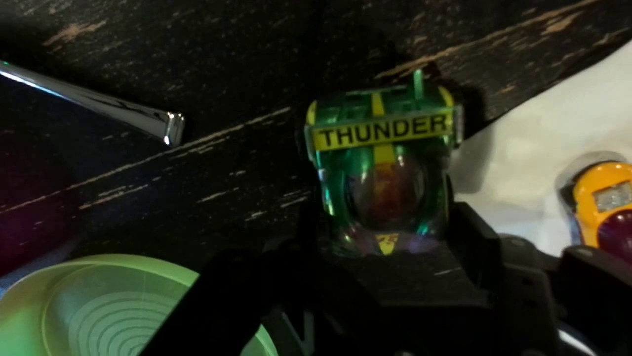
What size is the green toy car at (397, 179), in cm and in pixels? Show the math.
Actual size ≈ 6.6 cm
Edge pixels: (374, 89), (416, 252)
Size in the image = √((416 − 374)² + (252 − 89)²) = 168 px
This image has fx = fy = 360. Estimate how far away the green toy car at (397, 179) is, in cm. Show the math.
Distance = focal length × actual size / size in the image = 360 × 6.6 / 168 = 14.1 cm
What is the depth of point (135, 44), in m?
0.160
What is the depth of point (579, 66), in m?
0.147
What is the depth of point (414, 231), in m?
0.141
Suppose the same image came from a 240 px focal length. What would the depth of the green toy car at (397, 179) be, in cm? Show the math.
Distance = focal length × actual size / size in the image = 240 × 6.6 / 168 = 9.4 cm
